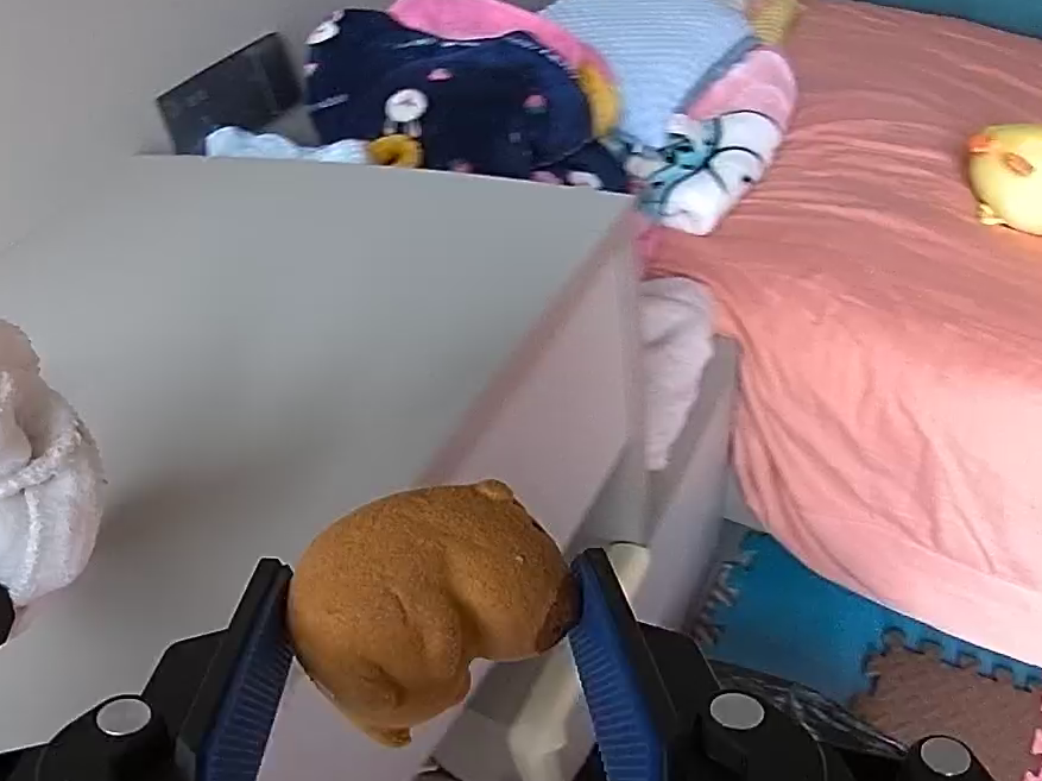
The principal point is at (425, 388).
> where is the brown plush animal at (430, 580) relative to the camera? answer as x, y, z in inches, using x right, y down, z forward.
0.0, 1.1, 4.2
